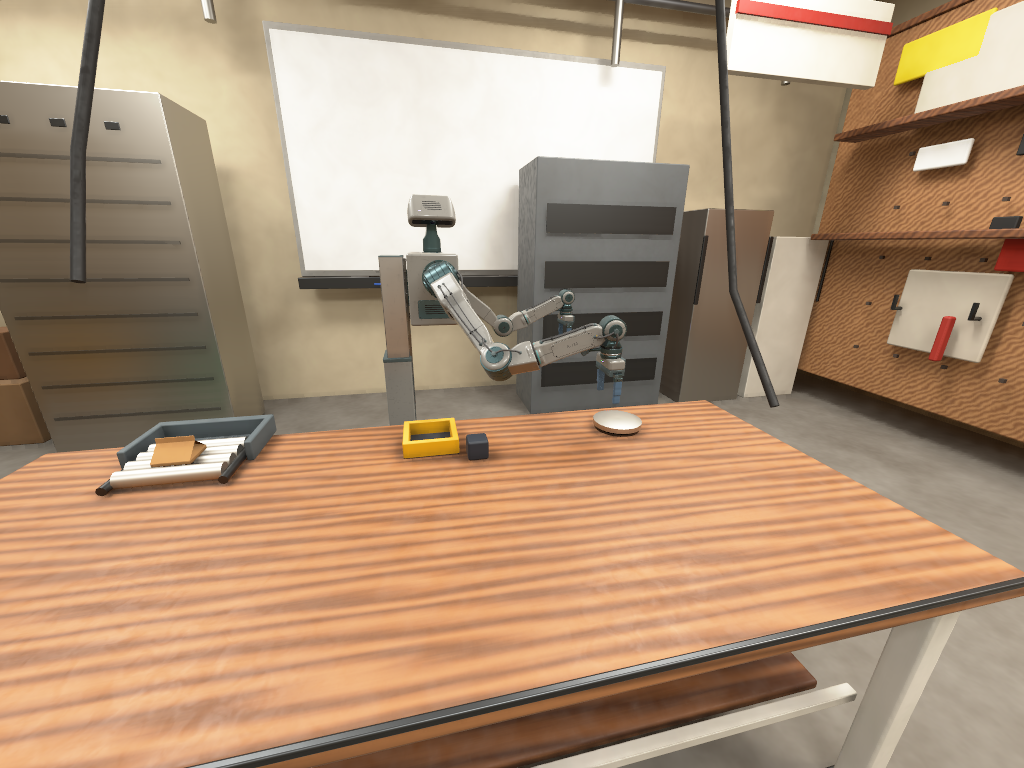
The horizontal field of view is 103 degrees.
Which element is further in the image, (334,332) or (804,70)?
(334,332)

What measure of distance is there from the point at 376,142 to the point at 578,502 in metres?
3.26

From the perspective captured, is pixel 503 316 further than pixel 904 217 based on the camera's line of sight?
No

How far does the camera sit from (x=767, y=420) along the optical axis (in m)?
3.37

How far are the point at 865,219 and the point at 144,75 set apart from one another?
548.9cm

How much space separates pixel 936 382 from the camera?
2860 millimetres

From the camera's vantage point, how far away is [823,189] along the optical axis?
424.8 cm

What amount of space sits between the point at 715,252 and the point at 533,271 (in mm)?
1525

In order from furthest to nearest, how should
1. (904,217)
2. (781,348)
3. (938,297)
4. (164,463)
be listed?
(781,348), (904,217), (938,297), (164,463)

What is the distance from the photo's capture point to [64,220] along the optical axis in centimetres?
233.8

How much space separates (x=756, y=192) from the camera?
4.11 m

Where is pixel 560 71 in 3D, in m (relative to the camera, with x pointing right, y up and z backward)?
(0.387, 2.494, -3.230)

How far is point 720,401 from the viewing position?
148.62 inches

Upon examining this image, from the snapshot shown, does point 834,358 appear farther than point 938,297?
Yes

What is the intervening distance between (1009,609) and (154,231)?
4612mm

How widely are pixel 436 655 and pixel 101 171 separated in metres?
3.23

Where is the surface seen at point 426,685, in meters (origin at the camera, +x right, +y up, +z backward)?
(-0.120, -0.422, -0.566)

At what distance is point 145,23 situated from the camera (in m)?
2.75

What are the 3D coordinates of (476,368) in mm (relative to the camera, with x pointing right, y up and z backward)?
(-356, 155, -4054)

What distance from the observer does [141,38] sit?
109.18 inches

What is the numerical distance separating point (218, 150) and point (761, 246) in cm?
435.0

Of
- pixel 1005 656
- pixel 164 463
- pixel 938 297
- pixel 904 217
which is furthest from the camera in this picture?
pixel 904 217

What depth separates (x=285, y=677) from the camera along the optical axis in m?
0.57
